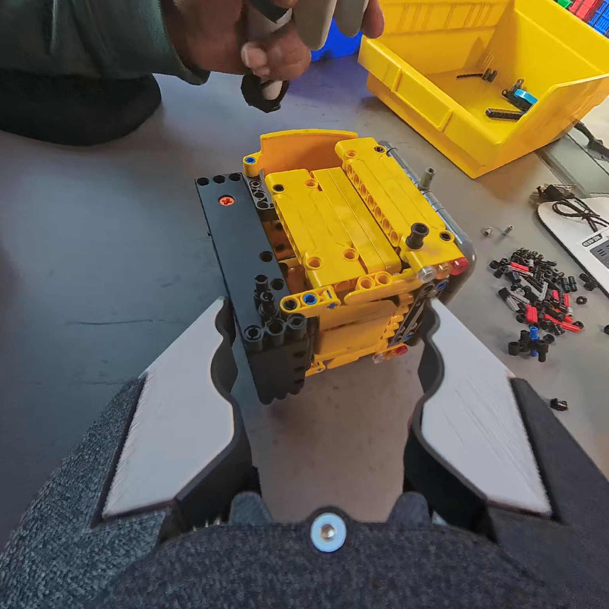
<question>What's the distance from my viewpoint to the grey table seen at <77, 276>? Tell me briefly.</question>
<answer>Along the camera's viewing axis, the grey table seen at <77, 276> is 21 centimeters out.</answer>
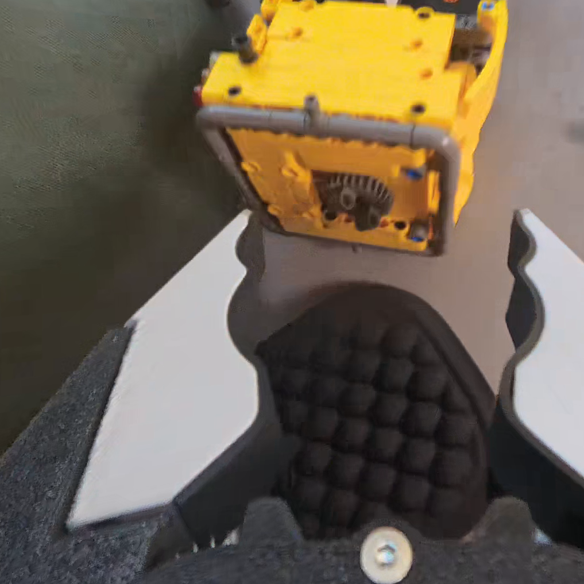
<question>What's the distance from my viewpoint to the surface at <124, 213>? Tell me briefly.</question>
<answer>Along the camera's viewing axis, the surface at <124, 213> is 22 centimeters out.</answer>
